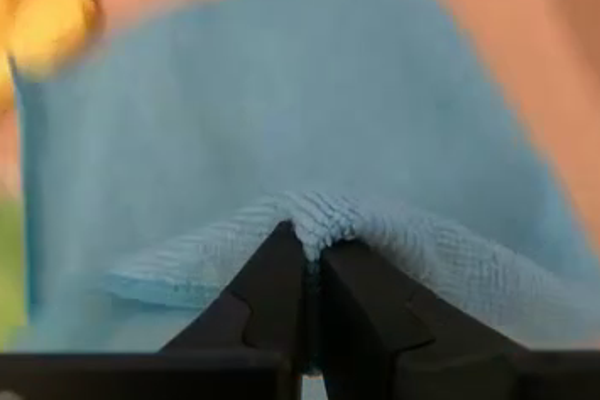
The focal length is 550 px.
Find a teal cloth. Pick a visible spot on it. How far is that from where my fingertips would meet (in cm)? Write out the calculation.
Where the fingertips would meet: pixel (302, 245), depth ≈ 11.0 cm
Teal cloth: pixel (293, 102), depth ≈ 21.0 cm
Ahead = object depth − fingertip depth = 21.0 − 11.0 = 10.0 cm
Right of the fingertips ≈ 0.6 cm
Down from the fingertips ≈ -3.7 cm
Total distance = √(ahead² + right² + down²) = √(10.0² + 0.6² + (-3.7)²) = 10.7 cm
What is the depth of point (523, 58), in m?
0.186
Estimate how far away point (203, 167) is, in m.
0.215
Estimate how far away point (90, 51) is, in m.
0.257
